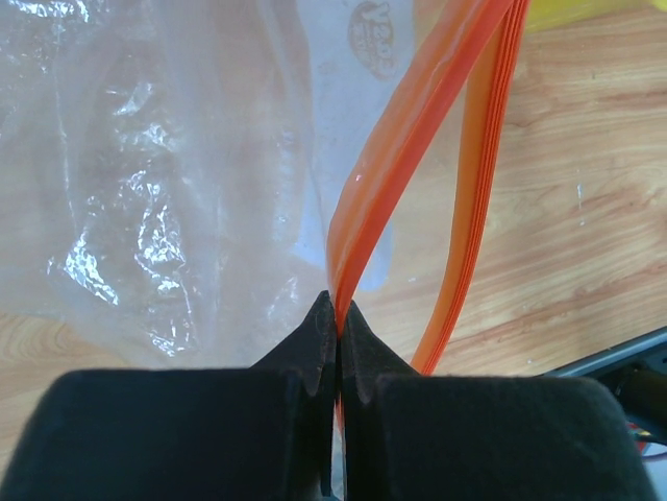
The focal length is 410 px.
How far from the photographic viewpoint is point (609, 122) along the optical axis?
0.385m

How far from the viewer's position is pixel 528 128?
360 millimetres

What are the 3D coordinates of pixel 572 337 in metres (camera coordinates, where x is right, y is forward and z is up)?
(0.242, 0.420, -0.087)

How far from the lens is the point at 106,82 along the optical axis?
0.857ft

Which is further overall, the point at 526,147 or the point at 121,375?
the point at 526,147

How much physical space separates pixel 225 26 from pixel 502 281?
0.311 m

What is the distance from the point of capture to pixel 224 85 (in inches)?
11.10

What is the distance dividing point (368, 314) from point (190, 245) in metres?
0.153

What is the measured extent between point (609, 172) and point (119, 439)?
47.0 centimetres

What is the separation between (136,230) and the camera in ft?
0.923

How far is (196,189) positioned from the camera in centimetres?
28.8

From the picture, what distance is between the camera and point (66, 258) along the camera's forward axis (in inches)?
10.70

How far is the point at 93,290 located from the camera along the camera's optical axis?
0.280 meters

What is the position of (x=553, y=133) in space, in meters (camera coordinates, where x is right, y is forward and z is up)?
(0.195, 0.368, 0.110)

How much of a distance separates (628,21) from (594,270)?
23.5 centimetres

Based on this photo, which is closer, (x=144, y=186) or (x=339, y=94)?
(x=144, y=186)

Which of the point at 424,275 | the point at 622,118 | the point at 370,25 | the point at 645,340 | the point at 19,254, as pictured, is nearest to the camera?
the point at 19,254

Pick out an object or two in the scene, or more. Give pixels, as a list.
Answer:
- zipper [386, 177]
